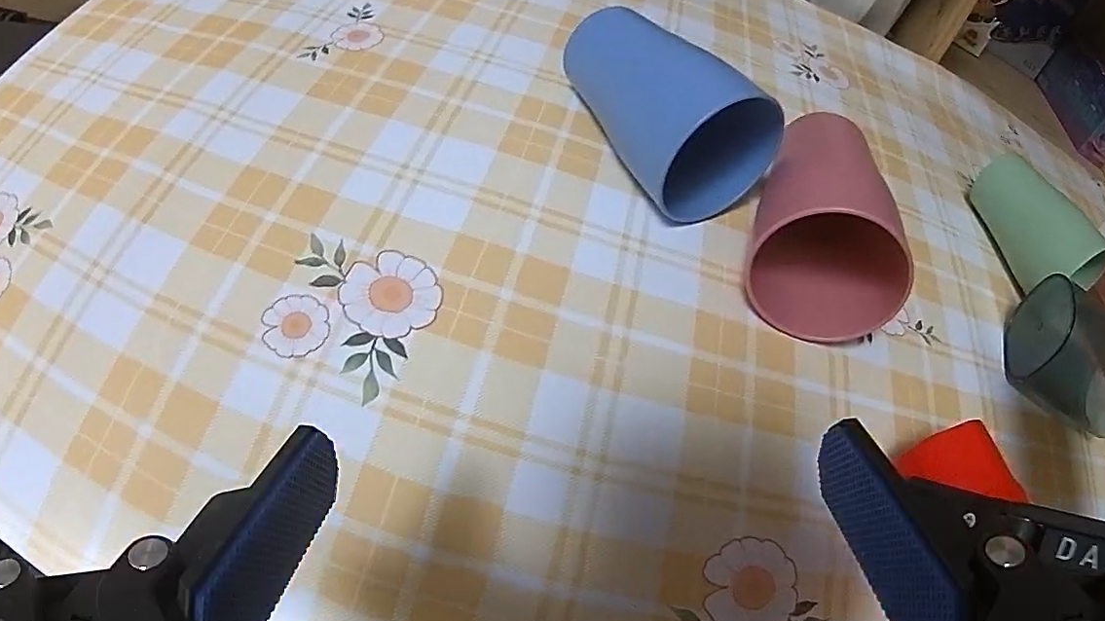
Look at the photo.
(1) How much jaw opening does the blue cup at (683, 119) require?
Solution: 6.1cm
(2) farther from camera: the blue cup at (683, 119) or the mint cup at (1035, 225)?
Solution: The mint cup
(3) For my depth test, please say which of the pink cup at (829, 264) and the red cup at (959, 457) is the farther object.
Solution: The pink cup
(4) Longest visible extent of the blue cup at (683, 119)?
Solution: 11.6cm
